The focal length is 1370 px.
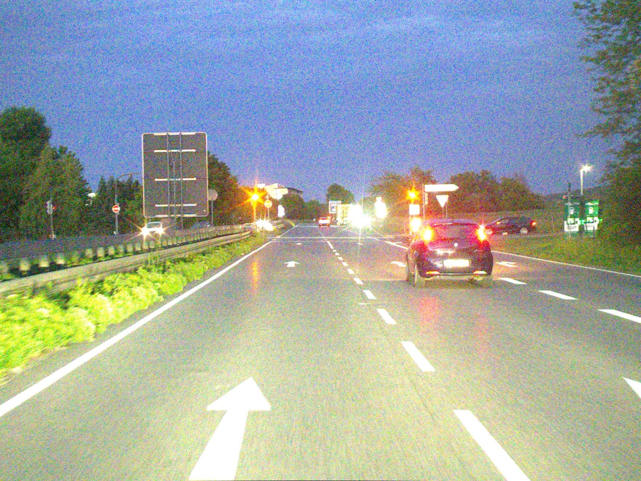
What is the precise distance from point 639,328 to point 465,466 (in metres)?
11.0

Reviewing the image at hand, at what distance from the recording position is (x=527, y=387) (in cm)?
1259

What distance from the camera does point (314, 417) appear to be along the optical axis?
10651mm

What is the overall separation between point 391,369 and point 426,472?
5781 mm

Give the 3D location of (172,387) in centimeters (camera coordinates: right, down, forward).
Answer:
(-134, 132, 1242)

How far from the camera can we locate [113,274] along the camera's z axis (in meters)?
23.5

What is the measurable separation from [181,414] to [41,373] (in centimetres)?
321

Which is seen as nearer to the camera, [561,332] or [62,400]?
[62,400]

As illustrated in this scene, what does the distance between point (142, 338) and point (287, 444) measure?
8.33 metres

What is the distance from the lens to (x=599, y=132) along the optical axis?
154 feet

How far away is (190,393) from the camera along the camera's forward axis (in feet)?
39.9

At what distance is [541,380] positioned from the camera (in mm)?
13053

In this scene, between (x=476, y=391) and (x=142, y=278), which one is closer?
(x=476, y=391)

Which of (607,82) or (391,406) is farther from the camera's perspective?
(607,82)

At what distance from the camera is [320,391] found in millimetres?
12290

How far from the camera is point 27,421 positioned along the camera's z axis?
10.4 meters

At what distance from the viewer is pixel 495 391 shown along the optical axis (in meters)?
12.4

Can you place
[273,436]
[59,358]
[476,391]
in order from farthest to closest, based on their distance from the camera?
[59,358] > [476,391] > [273,436]

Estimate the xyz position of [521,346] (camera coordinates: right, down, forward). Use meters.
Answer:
(2.41, 1.27, 16.49)

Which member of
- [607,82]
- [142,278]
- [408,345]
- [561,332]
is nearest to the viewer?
[408,345]

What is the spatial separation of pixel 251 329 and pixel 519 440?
378 inches

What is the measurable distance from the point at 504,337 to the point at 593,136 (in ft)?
101

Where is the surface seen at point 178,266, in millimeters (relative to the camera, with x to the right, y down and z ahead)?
(-3118, 567, 30104)
